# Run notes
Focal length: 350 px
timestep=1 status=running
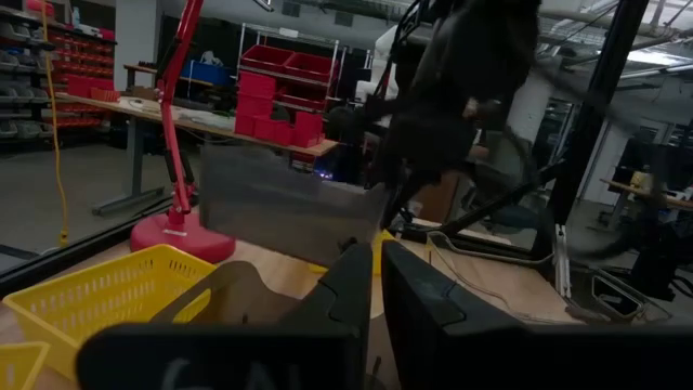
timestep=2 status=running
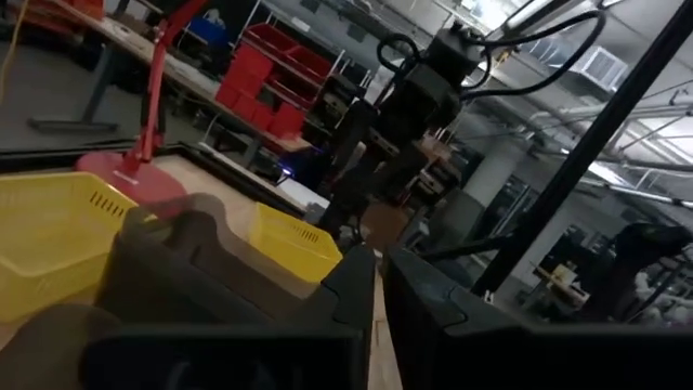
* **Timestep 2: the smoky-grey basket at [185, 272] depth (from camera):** 0.8 feet
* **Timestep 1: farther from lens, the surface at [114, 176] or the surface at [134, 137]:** the surface at [114, 176]
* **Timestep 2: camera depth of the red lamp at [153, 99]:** 1.7 feet
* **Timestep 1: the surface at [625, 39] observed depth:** 2.1 feet
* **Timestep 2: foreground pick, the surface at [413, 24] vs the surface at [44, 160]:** the surface at [44, 160]
